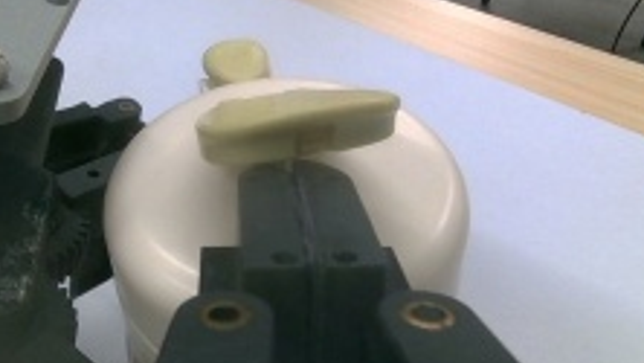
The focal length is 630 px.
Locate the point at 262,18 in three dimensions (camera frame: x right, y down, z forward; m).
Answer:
(-0.040, -0.107, 0.414)

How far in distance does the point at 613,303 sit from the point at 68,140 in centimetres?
20.9

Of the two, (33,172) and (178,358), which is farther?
(33,172)

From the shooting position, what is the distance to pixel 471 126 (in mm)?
335

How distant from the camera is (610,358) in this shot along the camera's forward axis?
0.24 m

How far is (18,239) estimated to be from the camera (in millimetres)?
126

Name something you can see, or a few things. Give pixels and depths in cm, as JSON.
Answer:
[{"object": "small yellow knob", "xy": [236, 59], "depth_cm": 17.3}, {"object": "pale yellow handle", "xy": [300, 120], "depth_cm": 9.9}]

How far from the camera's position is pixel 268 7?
42.7 cm

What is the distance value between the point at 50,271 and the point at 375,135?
80 mm

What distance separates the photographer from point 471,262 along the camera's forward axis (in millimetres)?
268

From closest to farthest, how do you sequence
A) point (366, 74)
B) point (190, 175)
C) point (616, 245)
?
point (190, 175) < point (616, 245) < point (366, 74)

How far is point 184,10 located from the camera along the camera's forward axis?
0.42m

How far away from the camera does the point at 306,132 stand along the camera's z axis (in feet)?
0.33

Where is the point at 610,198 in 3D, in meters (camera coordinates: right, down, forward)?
(0.126, 0.008, 0.299)

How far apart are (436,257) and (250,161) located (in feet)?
0.11

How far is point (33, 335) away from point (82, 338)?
4.79 inches

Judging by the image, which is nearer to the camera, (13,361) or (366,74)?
(13,361)

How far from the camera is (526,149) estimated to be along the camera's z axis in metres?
0.32
